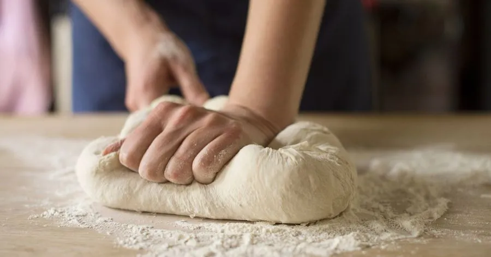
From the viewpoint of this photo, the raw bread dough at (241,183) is 70 cm away.
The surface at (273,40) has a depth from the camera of 79 cm.
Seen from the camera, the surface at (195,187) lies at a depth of 72 cm.
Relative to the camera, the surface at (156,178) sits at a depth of 72 cm.
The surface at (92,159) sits 76 cm from the camera.
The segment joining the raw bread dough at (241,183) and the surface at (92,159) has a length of 16 cm.
